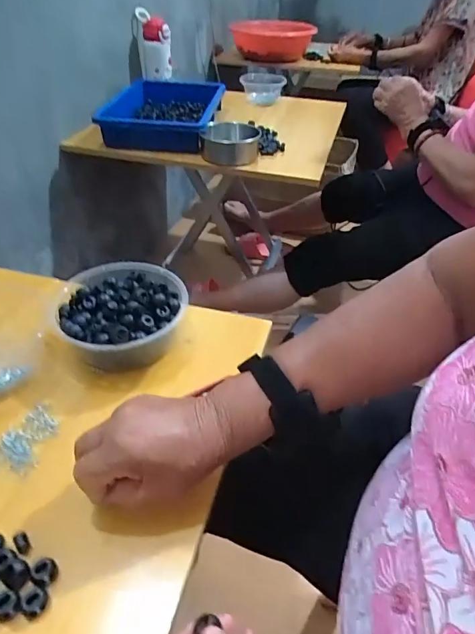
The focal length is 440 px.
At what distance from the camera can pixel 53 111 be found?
123.4cm

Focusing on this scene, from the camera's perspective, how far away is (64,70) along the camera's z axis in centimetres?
116.3

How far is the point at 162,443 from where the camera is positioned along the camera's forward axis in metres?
0.319

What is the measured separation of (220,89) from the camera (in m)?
1.134

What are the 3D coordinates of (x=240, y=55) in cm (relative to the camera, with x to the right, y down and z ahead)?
(1.0, -95.8, 159.8)

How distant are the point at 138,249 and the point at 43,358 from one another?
3.692 ft

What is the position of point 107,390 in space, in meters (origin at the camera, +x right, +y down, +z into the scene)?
(-0.133, 0.075, 0.443)

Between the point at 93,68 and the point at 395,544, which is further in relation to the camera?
the point at 93,68

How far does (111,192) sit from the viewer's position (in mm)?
1379

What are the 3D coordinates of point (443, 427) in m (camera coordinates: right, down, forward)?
(0.101, 0.054, 0.214)

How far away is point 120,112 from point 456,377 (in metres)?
1.103

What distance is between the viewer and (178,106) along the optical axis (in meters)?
1.130

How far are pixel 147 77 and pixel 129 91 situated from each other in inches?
2.75

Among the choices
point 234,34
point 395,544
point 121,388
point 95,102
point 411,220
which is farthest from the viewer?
point 234,34

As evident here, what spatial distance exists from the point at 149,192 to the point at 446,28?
1260 millimetres

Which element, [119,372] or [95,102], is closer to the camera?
[119,372]

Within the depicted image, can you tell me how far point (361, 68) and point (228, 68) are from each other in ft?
1.839

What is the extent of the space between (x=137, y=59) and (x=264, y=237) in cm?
66.1

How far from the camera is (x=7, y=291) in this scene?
534mm

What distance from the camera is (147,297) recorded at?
0.460 metres

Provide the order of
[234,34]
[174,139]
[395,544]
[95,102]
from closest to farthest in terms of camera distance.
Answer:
[395,544] → [174,139] → [95,102] → [234,34]

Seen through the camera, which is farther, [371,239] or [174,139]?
[371,239]

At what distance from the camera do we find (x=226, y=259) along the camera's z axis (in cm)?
154.9
